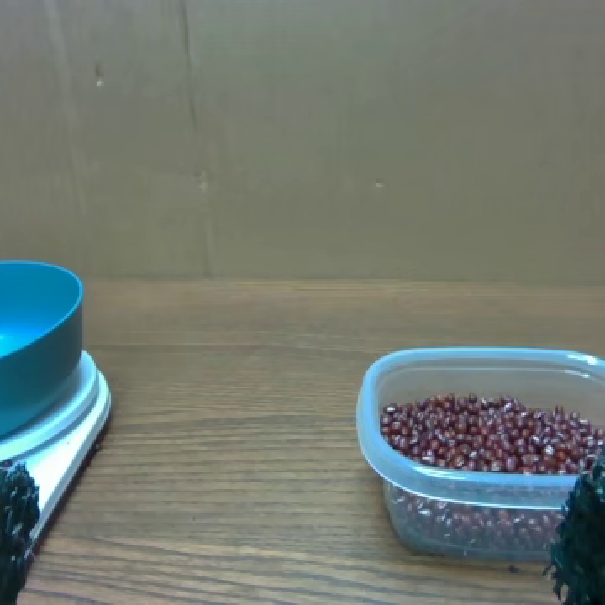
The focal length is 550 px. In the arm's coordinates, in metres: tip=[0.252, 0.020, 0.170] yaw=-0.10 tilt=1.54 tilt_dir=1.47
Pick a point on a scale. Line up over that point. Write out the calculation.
Scale: at (59, 441)
Spot straight below the gripper: below the image
Offset right in the image: about -0.162 m
Offset up in the image: about 0.203 m
Image right, in the arm's axes = (cos(yaw), sin(yaw)) = (cos(-0.10), sin(-0.10)) = (0.995, -0.100)
Image up, in the arm's axes = (-sin(yaw), cos(yaw)) = (0.100, 0.995)
Move = offset right * image right + offset up * image up = -0.162 * (0.995, -0.100) + 0.203 * (0.100, 0.995) = (-0.141, 0.218) m
Goal = tip + move = (0.252, 0.020) + (-0.141, 0.218) = (0.111, 0.238) m
Length of the move = sqrt((-0.141)^2 + 0.218^2) = 0.260 m
Lined up already (within 0.02 m)? 0.260 >= 0.02, so no
